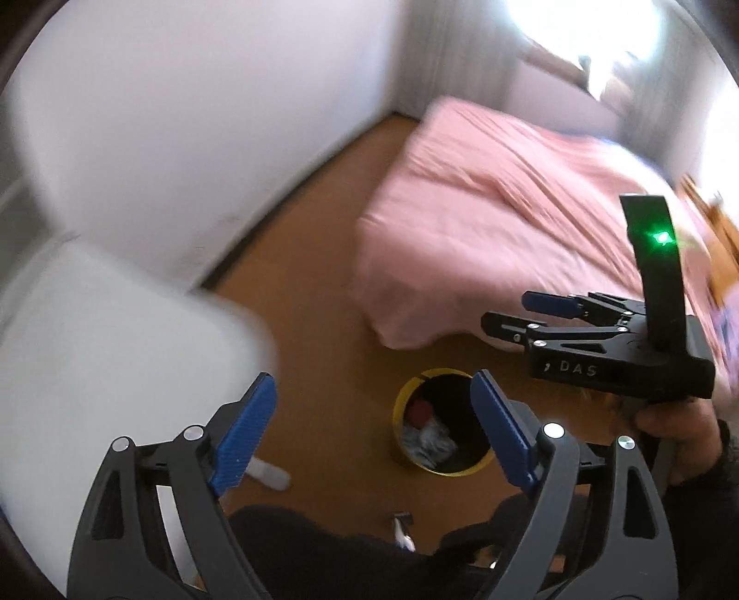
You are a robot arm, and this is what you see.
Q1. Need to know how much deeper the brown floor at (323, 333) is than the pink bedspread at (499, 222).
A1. 21.6 centimeters.

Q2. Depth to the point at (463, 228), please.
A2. 67.5 centimeters.

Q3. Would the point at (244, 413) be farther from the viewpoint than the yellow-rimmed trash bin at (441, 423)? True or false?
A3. False.

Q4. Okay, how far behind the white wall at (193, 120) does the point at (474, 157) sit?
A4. 43.6 centimeters.

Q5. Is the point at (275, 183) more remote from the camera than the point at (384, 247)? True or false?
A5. True.

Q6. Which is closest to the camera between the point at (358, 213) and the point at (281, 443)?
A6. The point at (281, 443).

